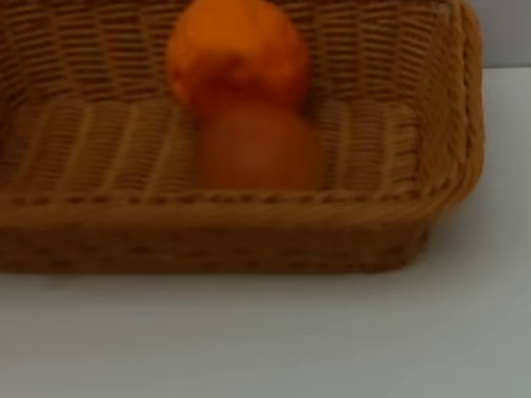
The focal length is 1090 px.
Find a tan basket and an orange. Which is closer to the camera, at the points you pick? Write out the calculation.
Tan basket: pixel (35, 147), depth ~ 62.0 cm
Orange: pixel (236, 47), depth ~ 55.9 cm
Comparison: 55.9 < 62.0
Answer: orange
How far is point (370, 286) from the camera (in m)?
0.547
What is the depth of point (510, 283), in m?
0.547
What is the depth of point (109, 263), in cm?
54.0
